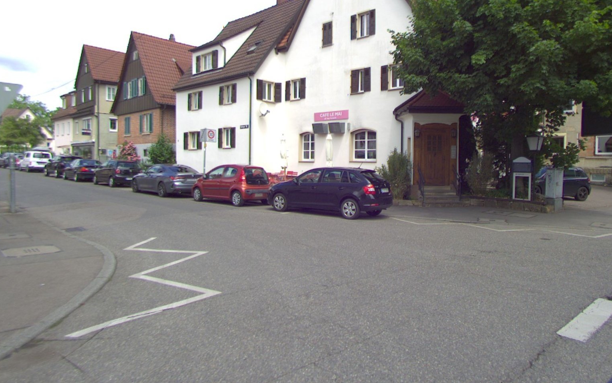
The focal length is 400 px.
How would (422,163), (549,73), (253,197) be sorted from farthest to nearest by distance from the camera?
1. (422,163)
2. (253,197)
3. (549,73)

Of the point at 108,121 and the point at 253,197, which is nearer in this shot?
the point at 253,197

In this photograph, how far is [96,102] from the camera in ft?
125

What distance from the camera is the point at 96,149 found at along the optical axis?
38373 millimetres

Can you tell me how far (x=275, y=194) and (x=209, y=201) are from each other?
3.39 metres

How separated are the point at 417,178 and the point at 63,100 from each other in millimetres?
46787

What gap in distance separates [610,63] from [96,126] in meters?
39.9

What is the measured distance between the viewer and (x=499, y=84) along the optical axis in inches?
432

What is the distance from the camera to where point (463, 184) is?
1675 centimetres

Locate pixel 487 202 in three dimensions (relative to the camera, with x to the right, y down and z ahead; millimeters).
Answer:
(6640, 388, 14378)

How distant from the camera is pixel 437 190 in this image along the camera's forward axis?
49.5ft

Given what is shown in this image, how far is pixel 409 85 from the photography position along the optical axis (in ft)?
42.7

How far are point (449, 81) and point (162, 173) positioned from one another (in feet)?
39.3

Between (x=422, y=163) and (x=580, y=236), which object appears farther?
(x=422, y=163)

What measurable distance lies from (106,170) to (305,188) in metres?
13.9

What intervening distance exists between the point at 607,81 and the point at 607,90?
28 cm

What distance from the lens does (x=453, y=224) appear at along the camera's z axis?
10441 millimetres

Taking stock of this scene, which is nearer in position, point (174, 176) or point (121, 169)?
point (174, 176)

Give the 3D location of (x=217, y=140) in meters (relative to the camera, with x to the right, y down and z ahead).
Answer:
(-5.14, -2.87, 23.19)

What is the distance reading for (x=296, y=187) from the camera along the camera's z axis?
40.7 feet

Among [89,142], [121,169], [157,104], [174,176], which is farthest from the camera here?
[89,142]

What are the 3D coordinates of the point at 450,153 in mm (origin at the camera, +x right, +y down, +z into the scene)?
(5714, -1465, 15511)

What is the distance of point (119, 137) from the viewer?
33.9 meters
